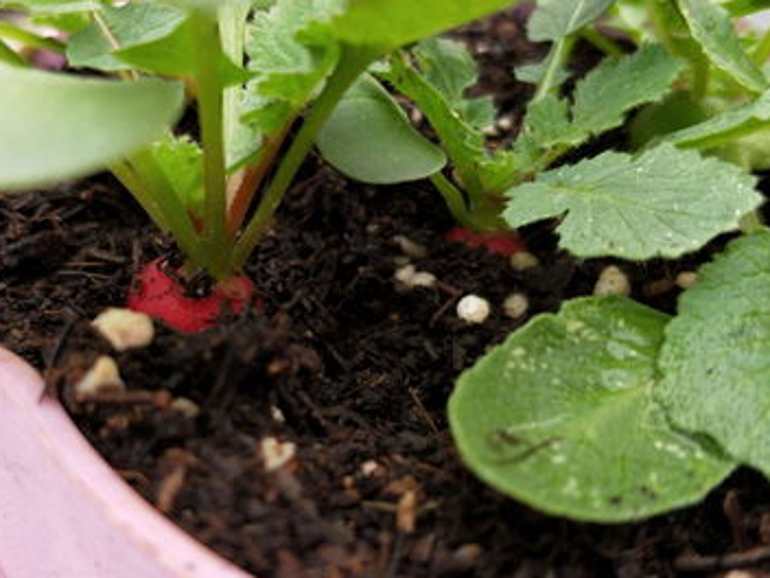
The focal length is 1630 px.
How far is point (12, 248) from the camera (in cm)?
29.8
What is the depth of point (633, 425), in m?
0.248
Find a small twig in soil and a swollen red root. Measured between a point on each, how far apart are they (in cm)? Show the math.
Small twig in soil: at (731, 559), depth ≈ 24.6 cm
Swollen red root: at (182, 305), depth ≈ 27.7 cm
Offset across the image ≈ 9.3 cm
Depth offset = 27.7 − 24.6 = 3.1 cm
Total distance = √(offset across the image² + depth offset²) = √(9.3² + 3.1²) = 9.8 cm
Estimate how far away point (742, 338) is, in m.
0.255
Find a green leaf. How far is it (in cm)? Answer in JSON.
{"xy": [580, 417], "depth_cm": 24.8}
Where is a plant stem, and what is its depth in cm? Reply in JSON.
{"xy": [213, 143], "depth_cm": 26.2}
